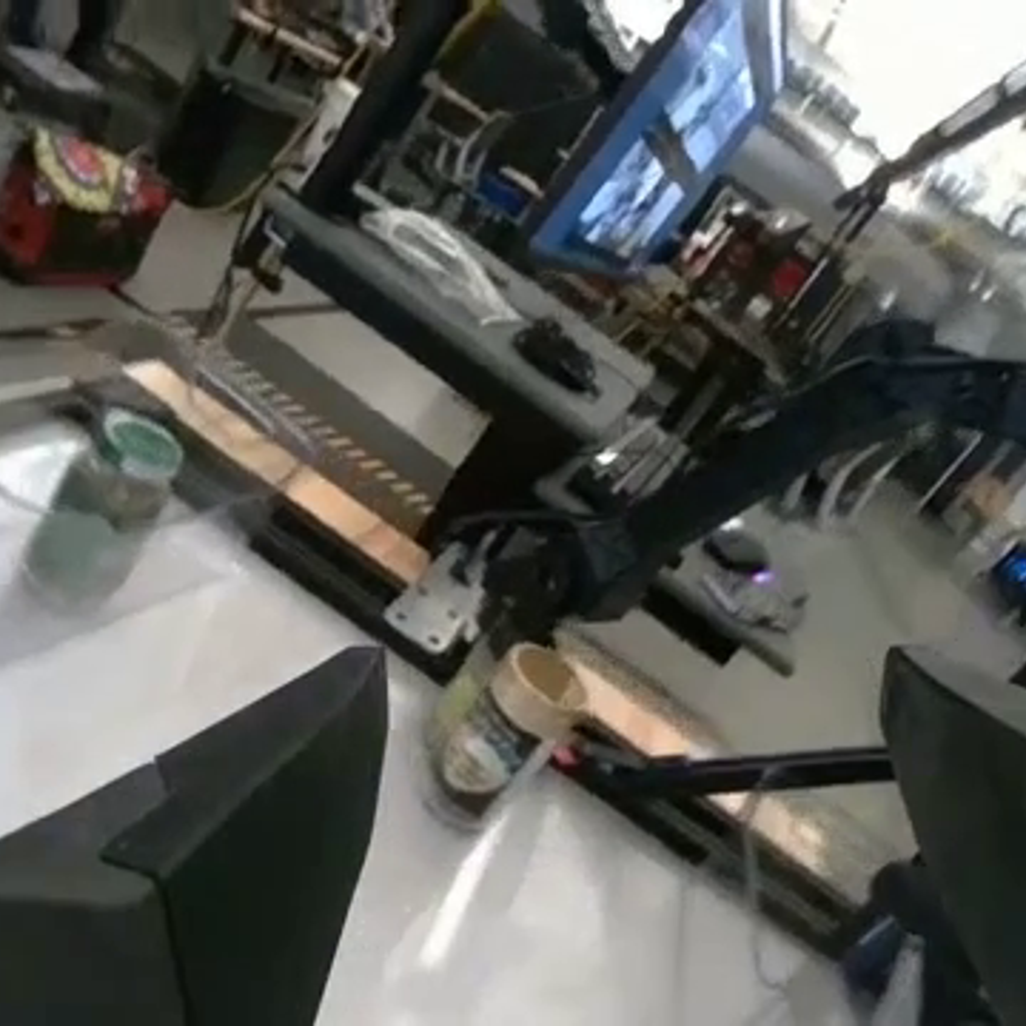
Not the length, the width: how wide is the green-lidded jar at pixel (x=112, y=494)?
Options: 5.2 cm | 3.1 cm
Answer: 5.2 cm
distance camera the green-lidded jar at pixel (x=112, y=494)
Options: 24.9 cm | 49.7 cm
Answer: 49.7 cm
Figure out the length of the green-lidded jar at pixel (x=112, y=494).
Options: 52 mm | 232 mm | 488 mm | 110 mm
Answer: 110 mm
